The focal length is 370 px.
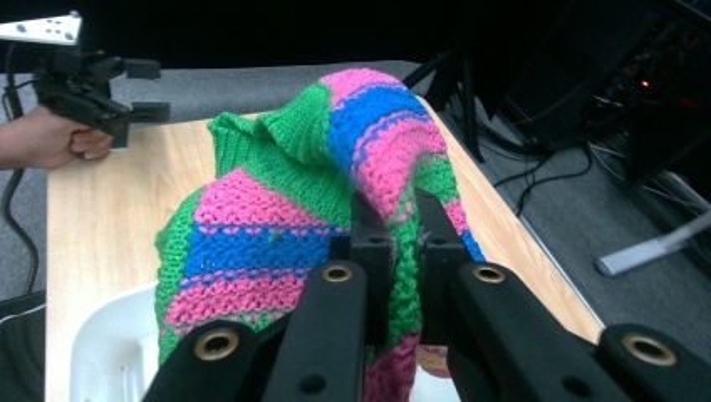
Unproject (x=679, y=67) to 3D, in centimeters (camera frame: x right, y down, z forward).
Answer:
(125.7, -51.4, 140.2)

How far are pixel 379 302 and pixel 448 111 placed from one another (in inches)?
71.50

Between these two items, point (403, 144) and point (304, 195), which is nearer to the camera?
point (403, 144)

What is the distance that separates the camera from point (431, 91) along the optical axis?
1692 millimetres

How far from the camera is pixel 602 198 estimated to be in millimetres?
1653

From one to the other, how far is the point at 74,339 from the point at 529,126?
6.012ft

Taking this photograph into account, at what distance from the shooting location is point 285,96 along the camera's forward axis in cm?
158.1

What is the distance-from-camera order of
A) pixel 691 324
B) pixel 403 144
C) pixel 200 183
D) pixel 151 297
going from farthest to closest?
pixel 691 324 > pixel 200 183 > pixel 151 297 > pixel 403 144

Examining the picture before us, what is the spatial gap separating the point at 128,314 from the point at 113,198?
7.91 inches

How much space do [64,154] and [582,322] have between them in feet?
2.31

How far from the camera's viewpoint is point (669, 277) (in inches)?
56.93

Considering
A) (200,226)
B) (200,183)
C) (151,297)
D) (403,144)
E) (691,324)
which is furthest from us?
(691,324)

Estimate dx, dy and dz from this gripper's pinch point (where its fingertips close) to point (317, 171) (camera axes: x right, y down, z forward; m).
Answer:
(-0.023, -0.018, 0.028)

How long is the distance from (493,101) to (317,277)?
68.18 inches

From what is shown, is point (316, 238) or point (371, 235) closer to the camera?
point (371, 235)

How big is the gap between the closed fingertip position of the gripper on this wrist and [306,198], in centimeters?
3.7

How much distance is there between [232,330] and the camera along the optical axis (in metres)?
0.06

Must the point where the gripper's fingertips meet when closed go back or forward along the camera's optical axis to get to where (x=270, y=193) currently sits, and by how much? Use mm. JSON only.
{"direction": "forward", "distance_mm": 27}

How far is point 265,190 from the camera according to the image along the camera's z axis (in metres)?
0.14

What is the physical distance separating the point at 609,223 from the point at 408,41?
1.19 meters

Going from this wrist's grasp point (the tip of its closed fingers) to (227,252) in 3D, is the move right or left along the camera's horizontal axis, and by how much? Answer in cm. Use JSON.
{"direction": "left", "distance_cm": 5.0}

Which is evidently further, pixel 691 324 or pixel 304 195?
pixel 691 324

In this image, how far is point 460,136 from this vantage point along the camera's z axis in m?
1.67

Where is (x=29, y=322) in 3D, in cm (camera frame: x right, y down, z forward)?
(-37.3, 14.0, 41.5)

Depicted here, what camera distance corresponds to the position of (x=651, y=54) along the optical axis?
1.37 metres

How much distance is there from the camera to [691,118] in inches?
52.89

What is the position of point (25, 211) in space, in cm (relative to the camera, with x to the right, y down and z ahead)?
(-97.9, 3.4, 107.8)
